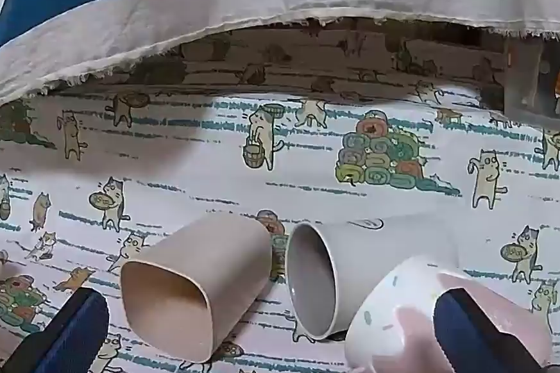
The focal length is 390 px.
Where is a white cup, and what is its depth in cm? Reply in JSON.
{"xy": [334, 263], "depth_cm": 22.9}
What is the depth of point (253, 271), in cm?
27.6
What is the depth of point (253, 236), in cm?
28.3
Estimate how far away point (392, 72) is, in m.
0.415
